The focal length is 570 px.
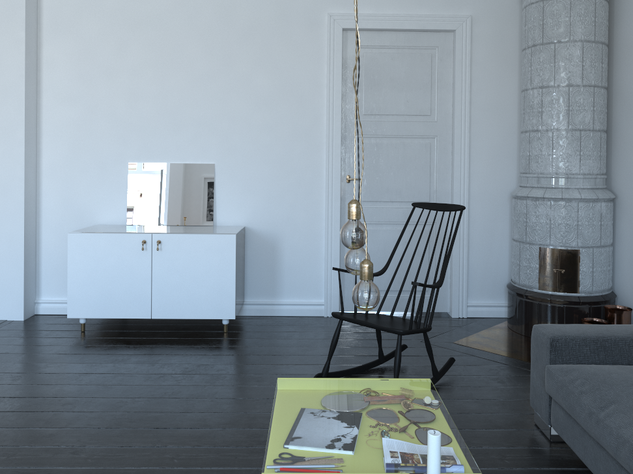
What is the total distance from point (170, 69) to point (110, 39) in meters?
0.54

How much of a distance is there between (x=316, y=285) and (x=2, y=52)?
10.0ft

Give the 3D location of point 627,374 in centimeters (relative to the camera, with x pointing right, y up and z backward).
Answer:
(127, -56, -241)

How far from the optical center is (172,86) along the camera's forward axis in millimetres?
4557

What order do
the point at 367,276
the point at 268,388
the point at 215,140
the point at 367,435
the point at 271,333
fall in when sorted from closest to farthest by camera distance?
1. the point at 367,276
2. the point at 268,388
3. the point at 271,333
4. the point at 215,140
5. the point at 367,435

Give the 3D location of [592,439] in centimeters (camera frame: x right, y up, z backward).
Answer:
(104, -76, -226)

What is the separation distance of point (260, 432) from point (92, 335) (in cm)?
200

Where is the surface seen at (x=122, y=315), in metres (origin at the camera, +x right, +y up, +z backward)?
(-1.39, -0.55, -4.22)

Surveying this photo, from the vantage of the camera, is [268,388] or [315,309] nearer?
[268,388]

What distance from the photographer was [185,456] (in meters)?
2.54

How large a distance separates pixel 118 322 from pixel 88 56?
7.02 ft

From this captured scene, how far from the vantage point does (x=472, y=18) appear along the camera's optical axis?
450 cm

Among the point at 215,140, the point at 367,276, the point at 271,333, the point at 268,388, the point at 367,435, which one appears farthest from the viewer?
the point at 367,435

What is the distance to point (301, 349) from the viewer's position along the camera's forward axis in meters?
3.95

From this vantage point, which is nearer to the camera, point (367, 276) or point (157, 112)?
point (367, 276)

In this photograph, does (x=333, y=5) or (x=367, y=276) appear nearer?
(x=367, y=276)

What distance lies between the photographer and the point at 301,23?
4.50 m

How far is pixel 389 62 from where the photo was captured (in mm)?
4596

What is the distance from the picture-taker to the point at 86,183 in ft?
15.3

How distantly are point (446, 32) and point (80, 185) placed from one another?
324cm

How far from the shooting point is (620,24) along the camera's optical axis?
13.1 feet

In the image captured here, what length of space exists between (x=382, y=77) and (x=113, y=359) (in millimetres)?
2901

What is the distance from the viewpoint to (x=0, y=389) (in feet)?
10.7
